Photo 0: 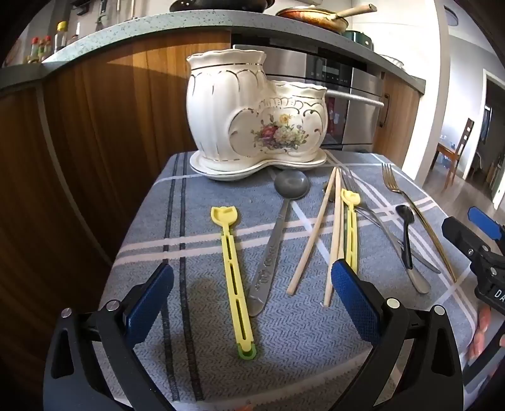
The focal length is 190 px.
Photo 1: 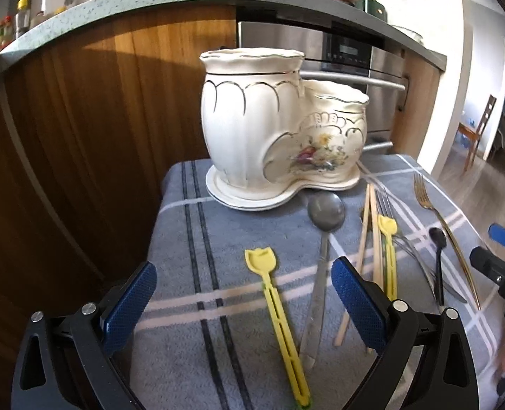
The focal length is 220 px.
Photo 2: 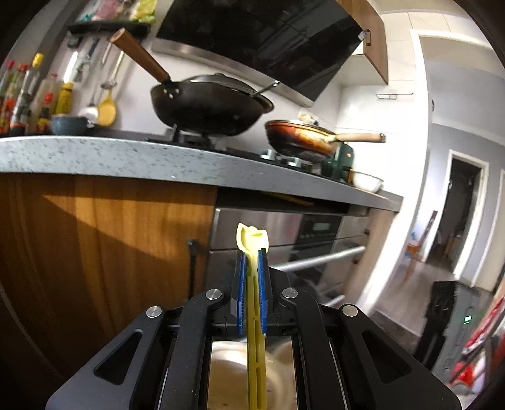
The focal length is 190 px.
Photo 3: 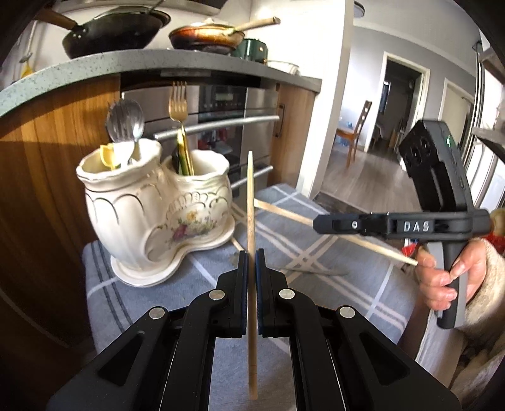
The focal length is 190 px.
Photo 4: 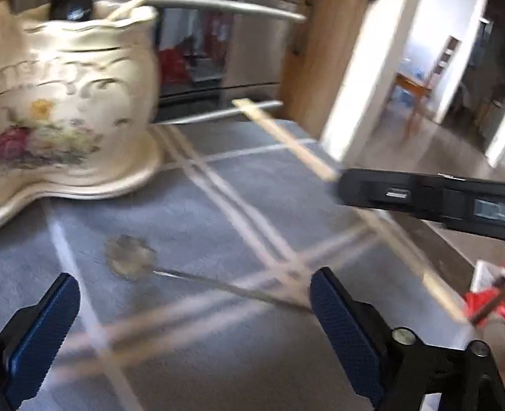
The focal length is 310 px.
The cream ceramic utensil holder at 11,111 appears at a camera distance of 102 mm.
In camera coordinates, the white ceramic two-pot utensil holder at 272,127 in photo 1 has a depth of 152 mm.
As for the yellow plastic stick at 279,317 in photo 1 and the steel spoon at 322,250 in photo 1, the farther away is the steel spoon.
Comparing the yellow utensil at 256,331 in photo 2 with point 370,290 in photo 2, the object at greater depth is point 370,290 in photo 2.
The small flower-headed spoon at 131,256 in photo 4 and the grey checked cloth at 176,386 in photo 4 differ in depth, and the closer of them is the grey checked cloth.
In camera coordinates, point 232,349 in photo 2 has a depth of 123 mm.
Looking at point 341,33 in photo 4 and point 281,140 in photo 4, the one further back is point 341,33 in photo 4.
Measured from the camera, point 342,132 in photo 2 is 1192 mm away.
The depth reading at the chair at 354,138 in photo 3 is 2003 mm.
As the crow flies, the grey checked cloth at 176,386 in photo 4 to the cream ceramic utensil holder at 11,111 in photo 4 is 149 mm.
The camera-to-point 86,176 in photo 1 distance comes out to 347 mm.
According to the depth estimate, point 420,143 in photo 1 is 858 mm from the camera.
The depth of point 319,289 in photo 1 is 160 mm.
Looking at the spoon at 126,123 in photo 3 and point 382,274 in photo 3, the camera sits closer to the spoon at 126,123 in photo 3.
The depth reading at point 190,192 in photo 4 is 221 mm.
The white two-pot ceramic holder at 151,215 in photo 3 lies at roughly 153 mm from the camera.
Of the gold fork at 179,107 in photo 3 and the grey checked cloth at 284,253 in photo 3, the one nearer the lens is the gold fork.
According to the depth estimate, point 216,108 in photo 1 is 151 mm from the camera.
